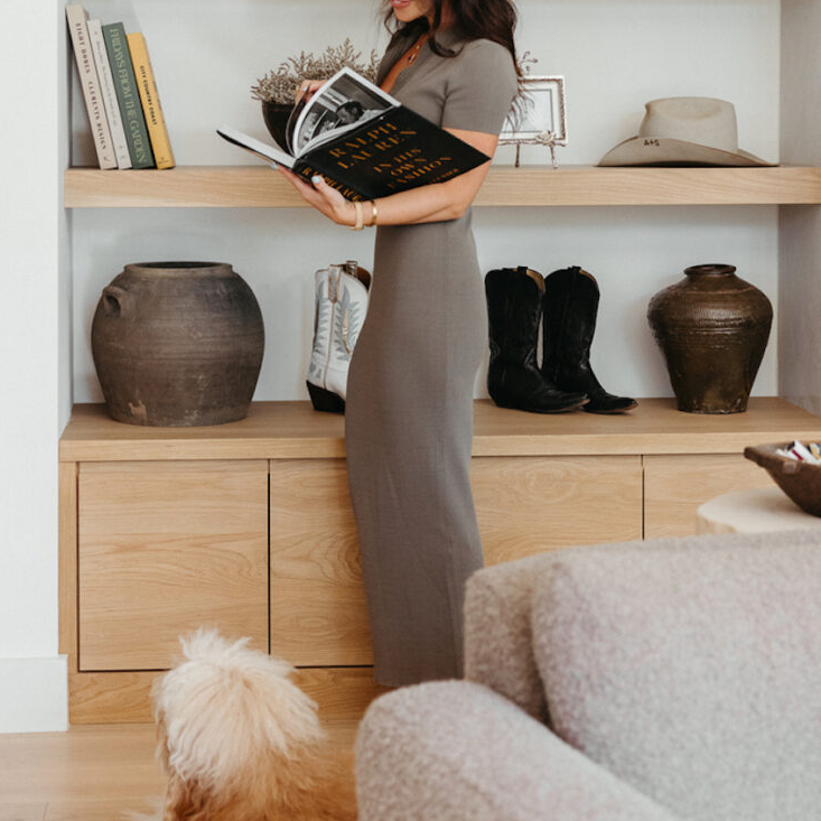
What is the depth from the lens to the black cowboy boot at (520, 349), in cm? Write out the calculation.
Edges: (494, 269), (545, 414)
Actual size across the view ≈ 32.5 cm
Size in the image = √((545 - 494)² + (414 - 269)²) = 154 px
Focal length ≈ 1370 px
Distance = focal length · actual size / size in the image = 1370 · 32.5 / 154 = 289.1 cm
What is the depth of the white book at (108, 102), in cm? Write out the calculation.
Edges: (93, 19), (125, 169)
Actual size across the view ≈ 31.0 cm
Size in the image = √((125 - 93)² + (169 - 19)²) = 153 px
Distance = focal length · actual size / size in the image = 1370 · 31.0 / 153 = 277.6 cm
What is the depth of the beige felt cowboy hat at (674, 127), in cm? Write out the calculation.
Edges: (599, 162), (770, 162)
Actual size across the view ≈ 36.3 cm
Size in the image = 770 - 599 = 171 px
Distance = focal length · actual size / size in the image = 1370 · 36.3 / 171 = 290.8 cm
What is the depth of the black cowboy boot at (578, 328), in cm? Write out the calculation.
Edges: (554, 271), (599, 414)
Actual size across the view ≈ 31.8 cm
Size in the image = √((599 - 554)² + (414 - 271)²) = 150 px
Distance = focal length · actual size / size in the image = 1370 · 31.8 / 150 = 290.4 cm
